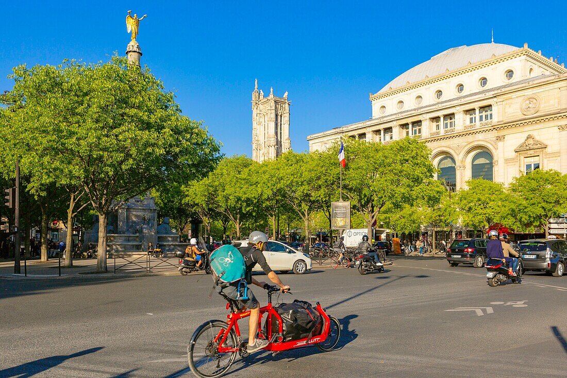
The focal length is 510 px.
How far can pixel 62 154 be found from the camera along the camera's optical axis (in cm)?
2202

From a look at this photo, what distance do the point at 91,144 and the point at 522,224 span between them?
4551cm

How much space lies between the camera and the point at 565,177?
5025 cm

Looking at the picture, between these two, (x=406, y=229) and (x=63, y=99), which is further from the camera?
(x=406, y=229)

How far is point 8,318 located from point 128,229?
2949cm

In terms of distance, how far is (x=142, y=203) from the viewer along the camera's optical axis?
39688mm

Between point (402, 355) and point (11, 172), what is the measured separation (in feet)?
81.5

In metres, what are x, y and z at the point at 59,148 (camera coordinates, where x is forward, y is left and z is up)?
(21.55, 9.39, 1.68)

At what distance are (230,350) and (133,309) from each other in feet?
19.9

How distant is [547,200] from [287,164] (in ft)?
84.2

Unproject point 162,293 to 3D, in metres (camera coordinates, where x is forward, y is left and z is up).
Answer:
(14.88, 3.51, -3.03)

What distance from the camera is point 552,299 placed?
13219 mm

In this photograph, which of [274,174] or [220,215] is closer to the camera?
[274,174]

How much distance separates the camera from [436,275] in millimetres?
22297

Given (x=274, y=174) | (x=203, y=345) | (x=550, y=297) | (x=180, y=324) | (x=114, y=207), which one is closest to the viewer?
(x=203, y=345)

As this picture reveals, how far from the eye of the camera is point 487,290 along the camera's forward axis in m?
15.8

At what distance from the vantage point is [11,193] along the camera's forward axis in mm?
21578

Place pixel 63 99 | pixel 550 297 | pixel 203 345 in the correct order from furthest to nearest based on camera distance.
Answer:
pixel 63 99 > pixel 550 297 > pixel 203 345

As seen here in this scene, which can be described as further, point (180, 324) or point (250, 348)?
point (180, 324)

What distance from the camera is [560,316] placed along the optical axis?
10383 mm

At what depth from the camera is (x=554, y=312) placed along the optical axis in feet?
36.0

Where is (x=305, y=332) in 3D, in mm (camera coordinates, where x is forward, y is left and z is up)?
(6793, -296, -1900)

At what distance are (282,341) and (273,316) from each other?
13.4 inches
